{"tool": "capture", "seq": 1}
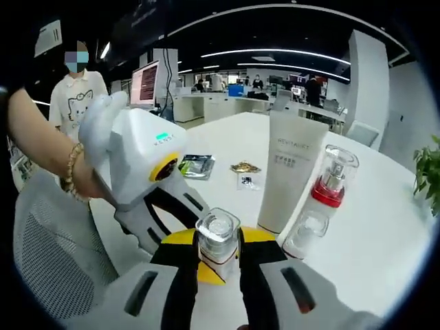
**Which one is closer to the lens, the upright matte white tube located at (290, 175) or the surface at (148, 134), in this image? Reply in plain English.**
The surface at (148, 134) is in front.

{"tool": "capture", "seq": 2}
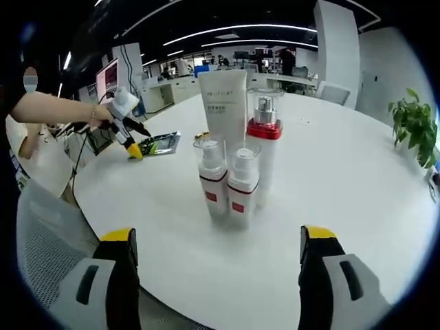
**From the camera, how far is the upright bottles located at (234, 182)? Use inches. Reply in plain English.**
5.5 inches, roughly.

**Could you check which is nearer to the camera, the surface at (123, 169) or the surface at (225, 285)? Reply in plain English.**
The surface at (225, 285) is closer.

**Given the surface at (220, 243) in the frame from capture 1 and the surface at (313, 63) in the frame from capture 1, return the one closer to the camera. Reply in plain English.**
The surface at (220, 243) in the frame from capture 1 is the nearer one.

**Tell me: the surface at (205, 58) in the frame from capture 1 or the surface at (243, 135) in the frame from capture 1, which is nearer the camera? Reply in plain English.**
The surface at (243, 135) in the frame from capture 1 is the nearer one.

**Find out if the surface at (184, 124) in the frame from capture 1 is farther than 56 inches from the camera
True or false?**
true

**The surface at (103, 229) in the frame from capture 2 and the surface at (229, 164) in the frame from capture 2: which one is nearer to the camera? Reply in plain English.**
The surface at (229, 164) in the frame from capture 2, by the look of it.

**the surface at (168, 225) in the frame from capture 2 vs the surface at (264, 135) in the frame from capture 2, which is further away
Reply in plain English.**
The surface at (168, 225) in the frame from capture 2 is deeper.

